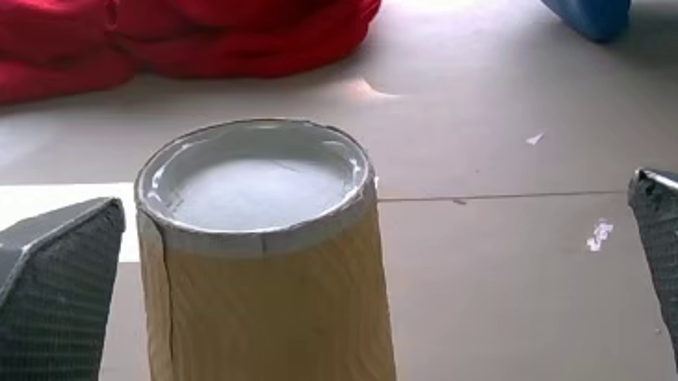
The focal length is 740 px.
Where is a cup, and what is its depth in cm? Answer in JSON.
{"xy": [270, 329], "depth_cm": 14.9}
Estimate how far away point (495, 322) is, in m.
0.243
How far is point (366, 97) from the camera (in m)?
0.418
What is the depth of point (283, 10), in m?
0.436
